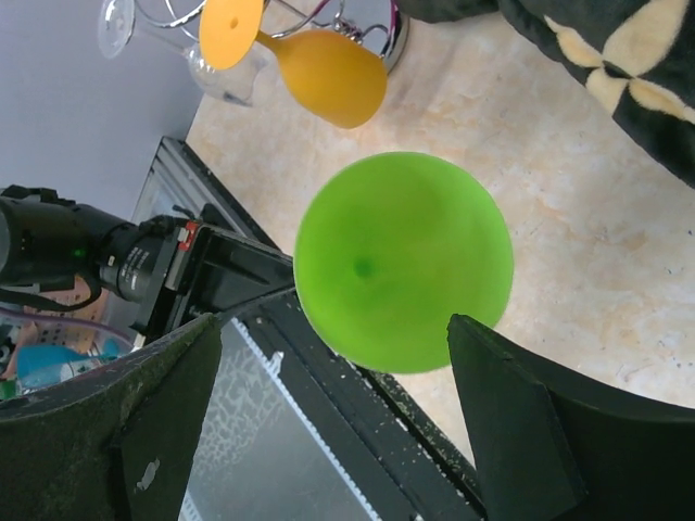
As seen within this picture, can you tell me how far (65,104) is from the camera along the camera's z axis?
69.4 cm

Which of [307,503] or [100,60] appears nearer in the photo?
[307,503]

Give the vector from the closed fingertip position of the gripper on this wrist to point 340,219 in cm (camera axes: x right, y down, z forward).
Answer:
(0.1, -3.7, 1.1)

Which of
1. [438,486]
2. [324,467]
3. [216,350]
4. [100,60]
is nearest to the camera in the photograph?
[216,350]

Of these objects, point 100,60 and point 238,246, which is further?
point 100,60

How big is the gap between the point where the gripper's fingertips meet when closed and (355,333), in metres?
0.012

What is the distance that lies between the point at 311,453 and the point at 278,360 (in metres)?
0.137

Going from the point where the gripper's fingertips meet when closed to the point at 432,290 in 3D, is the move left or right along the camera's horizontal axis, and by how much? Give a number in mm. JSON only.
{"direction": "right", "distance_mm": 37}

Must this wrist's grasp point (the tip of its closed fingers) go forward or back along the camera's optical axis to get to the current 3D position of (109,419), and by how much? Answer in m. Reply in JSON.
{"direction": "back", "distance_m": 0.073}

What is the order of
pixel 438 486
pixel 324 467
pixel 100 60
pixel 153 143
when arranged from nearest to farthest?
pixel 438 486
pixel 324 467
pixel 100 60
pixel 153 143

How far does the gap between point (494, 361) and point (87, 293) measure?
0.343 metres

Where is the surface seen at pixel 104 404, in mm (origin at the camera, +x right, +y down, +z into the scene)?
(-44, 25, 76)

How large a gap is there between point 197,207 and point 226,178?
89 mm

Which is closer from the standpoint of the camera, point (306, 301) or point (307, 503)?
point (306, 301)

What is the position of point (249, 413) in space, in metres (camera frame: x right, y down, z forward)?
(-0.156, 0.237, 0.676)

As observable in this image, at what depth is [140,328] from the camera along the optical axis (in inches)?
11.60

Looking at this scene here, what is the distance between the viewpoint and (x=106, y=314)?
0.807 metres

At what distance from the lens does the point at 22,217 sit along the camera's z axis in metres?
0.261

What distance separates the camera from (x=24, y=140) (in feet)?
2.262

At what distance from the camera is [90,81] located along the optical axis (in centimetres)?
69.7

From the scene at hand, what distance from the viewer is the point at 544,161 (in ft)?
1.344

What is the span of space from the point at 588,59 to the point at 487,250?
0.823 feet

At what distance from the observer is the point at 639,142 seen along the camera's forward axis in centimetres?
31.2

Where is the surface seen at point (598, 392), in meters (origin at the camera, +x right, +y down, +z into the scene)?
(0.049, 0.025, 0.081)

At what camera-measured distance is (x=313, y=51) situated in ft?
1.231

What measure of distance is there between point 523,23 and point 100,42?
1.288 ft

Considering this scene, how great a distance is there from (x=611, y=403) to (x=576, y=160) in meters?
0.381
